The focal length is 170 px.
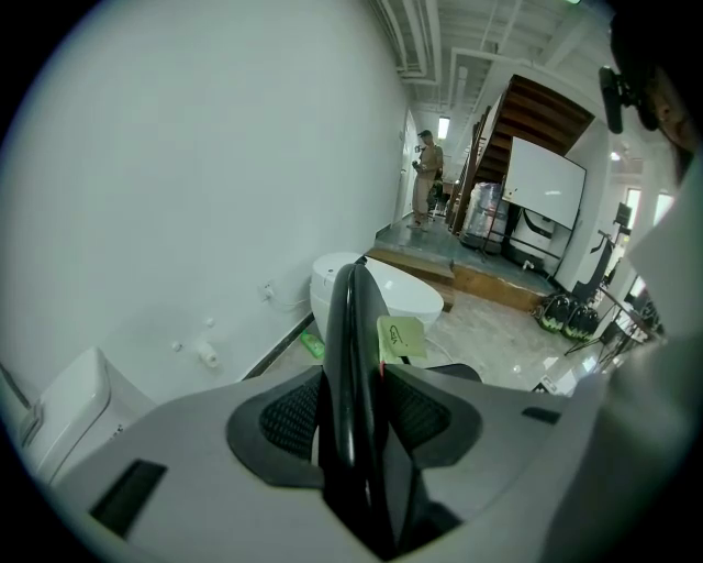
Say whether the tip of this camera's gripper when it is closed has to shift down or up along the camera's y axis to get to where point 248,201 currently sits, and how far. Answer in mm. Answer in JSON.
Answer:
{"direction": "up", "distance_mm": 355}

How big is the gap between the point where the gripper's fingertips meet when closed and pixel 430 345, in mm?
1188

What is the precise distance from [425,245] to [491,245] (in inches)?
46.12

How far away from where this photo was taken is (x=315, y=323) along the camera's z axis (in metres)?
1.177

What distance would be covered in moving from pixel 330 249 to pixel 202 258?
2.711ft

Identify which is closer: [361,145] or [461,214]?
[361,145]

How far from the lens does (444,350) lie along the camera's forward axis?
1.063 meters

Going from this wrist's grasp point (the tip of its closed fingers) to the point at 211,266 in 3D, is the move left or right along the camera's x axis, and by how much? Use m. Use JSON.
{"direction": "left", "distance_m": 0.491}

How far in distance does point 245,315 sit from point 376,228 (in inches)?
71.55

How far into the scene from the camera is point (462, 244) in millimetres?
2517

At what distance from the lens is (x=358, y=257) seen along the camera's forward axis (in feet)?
3.044

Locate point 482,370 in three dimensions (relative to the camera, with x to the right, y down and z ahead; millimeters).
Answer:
(892, 606, 908)

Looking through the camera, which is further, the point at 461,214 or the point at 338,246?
the point at 461,214

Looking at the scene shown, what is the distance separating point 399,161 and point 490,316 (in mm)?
2533

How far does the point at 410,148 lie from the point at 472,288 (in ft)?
9.581

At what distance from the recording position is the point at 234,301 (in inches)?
22.68

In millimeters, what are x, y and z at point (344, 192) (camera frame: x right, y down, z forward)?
(-74, -657, 1119)

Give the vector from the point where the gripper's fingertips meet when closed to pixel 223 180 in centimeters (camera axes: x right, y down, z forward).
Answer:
(-43.1, -38.4, 29.3)

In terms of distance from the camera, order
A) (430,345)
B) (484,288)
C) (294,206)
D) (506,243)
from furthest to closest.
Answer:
(506,243) → (484,288) → (430,345) → (294,206)

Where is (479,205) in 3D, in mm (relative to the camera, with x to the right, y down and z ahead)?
(1997, -1252, 2144)

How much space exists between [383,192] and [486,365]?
6.967ft

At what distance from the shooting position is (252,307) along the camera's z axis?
668 millimetres

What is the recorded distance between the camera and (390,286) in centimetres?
78.9

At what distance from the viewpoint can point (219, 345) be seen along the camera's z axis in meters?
0.536

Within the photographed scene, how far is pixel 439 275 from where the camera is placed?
167.4 cm

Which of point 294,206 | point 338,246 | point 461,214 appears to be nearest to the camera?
point 294,206

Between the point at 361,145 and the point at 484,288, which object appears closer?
the point at 361,145
